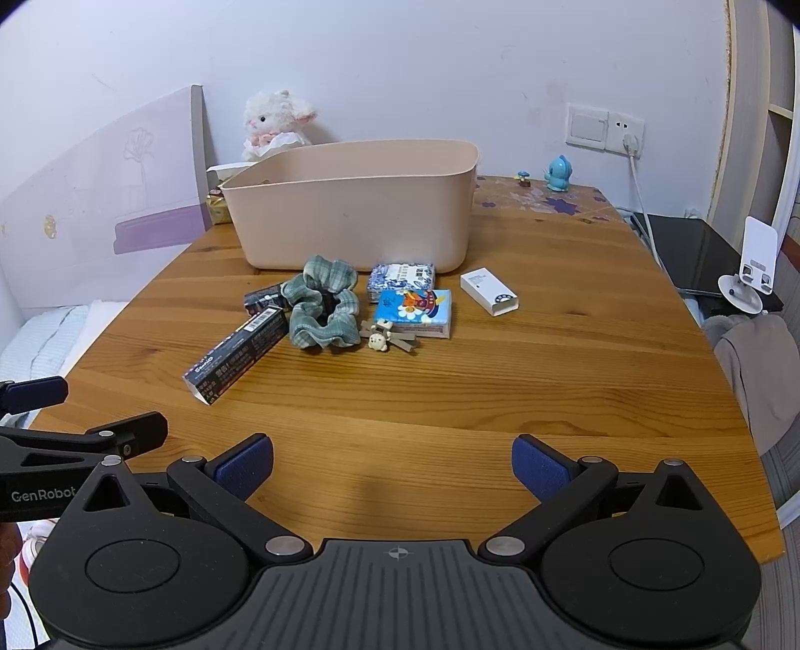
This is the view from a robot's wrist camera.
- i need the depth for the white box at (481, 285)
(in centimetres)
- 36.1 cm
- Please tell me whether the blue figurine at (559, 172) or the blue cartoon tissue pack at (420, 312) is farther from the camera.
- the blue figurine
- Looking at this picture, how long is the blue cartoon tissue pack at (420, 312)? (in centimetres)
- 6.6 cm
